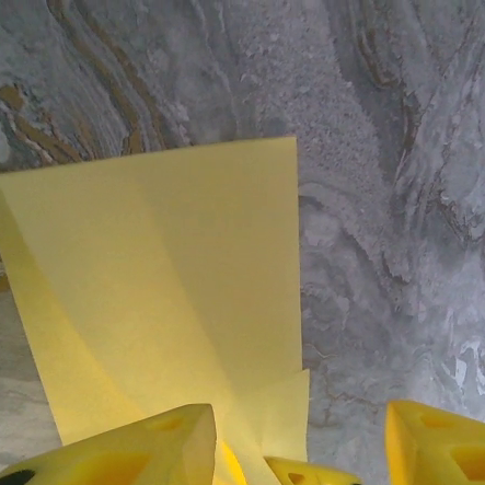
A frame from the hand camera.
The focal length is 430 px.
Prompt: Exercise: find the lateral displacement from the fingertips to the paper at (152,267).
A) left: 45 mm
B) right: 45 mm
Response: A)

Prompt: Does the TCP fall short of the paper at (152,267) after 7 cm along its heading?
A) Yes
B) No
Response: B)

